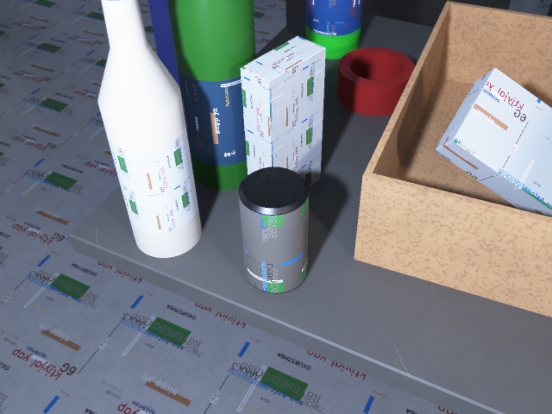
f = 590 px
- farthest of the box at (x=285, y=109) and the surface at (x=368, y=0): the surface at (x=368, y=0)
- line length the box at (x=285, y=109) to the can at (x=274, y=228): 14.2 cm
- range the surface at (x=406, y=407) to the surface at (x=280, y=212): 83.8 cm
